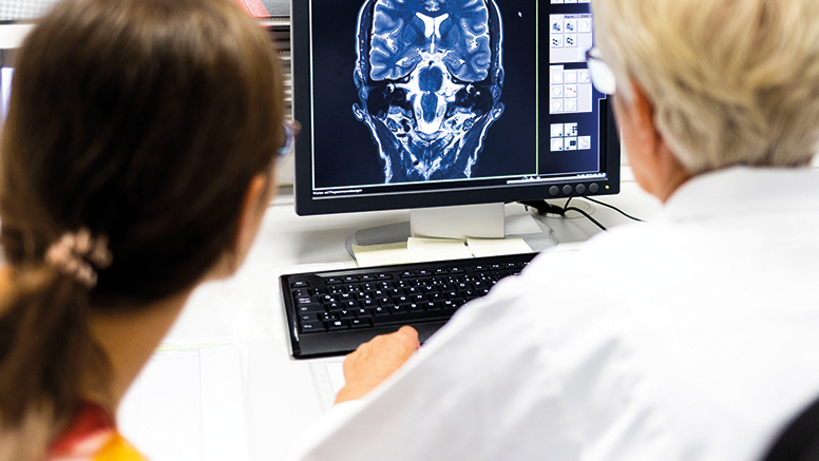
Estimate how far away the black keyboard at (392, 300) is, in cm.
127.8
